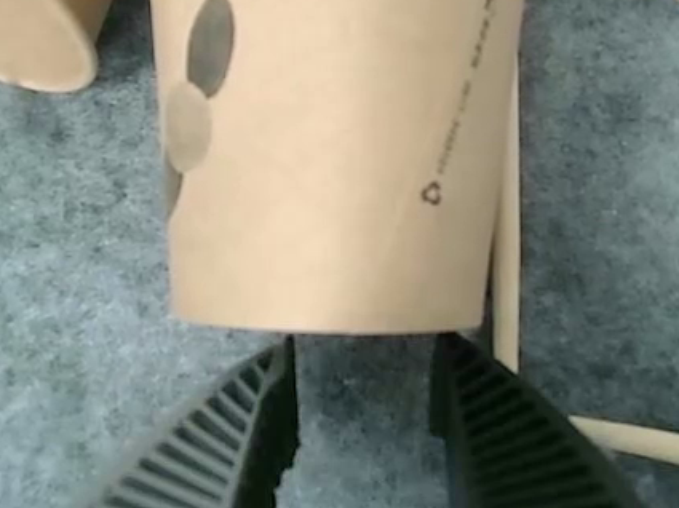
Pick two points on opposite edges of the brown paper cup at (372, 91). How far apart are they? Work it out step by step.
Real size ≈ 4.7 cm
Edge pixels: (160, 91), (508, 91)
Size in pixels = 508 − 160 = 348 px
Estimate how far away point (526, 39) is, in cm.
13.5
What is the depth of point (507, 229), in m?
0.127
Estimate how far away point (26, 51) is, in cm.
14.2
